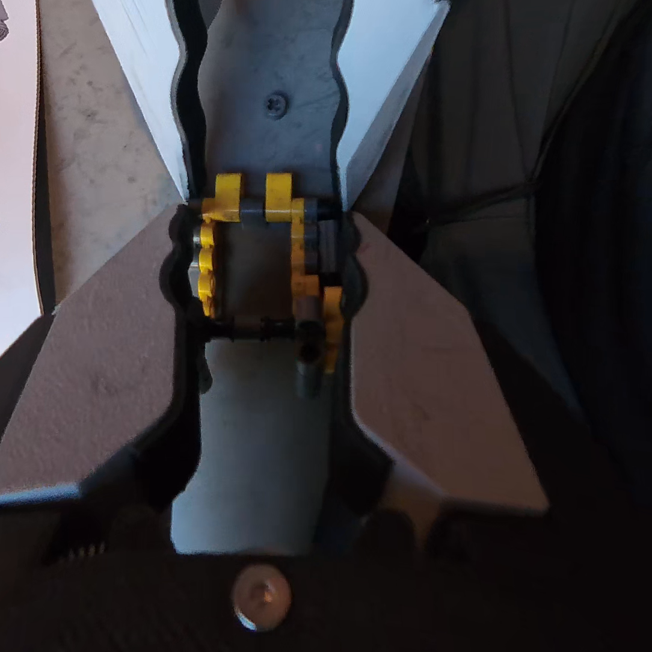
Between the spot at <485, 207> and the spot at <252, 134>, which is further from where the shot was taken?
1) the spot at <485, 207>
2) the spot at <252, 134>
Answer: 1
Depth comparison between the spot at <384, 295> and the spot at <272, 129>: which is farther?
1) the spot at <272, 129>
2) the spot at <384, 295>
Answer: 1
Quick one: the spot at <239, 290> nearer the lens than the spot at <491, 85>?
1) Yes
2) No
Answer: 1
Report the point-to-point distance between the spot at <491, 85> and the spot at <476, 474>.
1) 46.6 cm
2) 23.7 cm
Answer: 2
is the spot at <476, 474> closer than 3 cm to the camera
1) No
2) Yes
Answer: 1
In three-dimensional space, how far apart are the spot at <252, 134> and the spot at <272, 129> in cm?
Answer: 0.7 cm.
